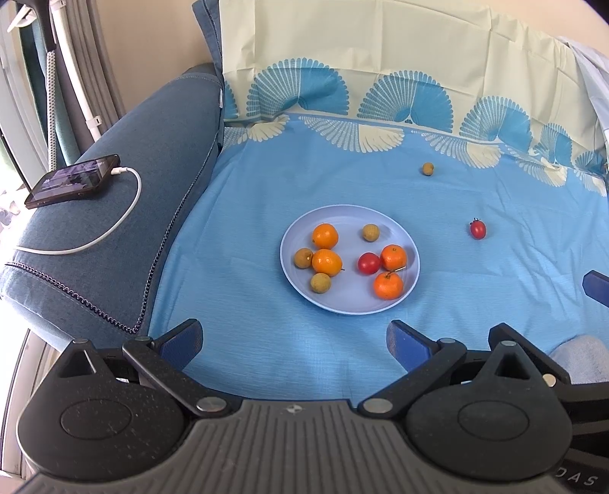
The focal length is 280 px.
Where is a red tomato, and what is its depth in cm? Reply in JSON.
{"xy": [369, 263], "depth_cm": 37.5}
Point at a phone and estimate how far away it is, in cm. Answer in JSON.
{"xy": [79, 181], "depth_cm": 27.6}
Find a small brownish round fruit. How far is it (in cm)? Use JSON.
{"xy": [303, 256], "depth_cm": 38.1}
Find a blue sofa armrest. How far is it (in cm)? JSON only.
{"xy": [96, 294], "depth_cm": 24.2}
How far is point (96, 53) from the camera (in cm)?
58.4
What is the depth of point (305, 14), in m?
0.49
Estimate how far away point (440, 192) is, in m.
0.51
